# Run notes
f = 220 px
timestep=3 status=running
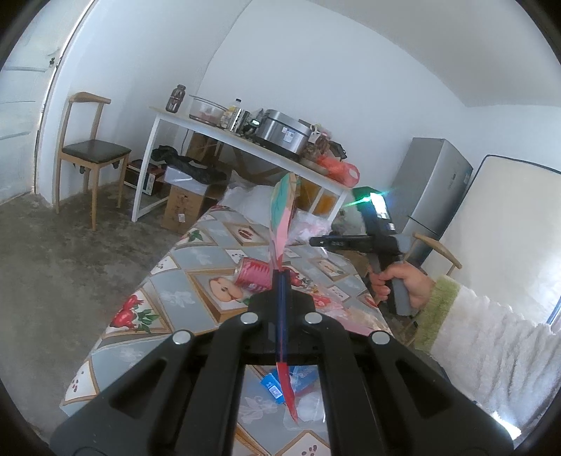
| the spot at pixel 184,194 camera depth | 4.1 ft. |
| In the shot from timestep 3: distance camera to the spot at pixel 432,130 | 6.8 ft. |
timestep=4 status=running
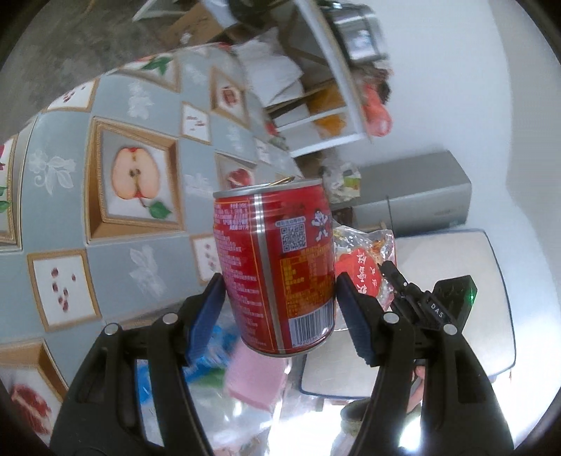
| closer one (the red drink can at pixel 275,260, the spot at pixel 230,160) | The red drink can at pixel 275,260. |
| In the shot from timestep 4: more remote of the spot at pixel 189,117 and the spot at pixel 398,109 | The spot at pixel 398,109. |
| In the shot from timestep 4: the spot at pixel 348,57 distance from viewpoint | 2.1 ft. |
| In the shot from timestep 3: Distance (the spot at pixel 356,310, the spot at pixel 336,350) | 1.8 ft. |
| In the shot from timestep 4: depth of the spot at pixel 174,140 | 0.8 ft. |
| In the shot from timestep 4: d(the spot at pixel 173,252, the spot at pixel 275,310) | 0.6 ft. |
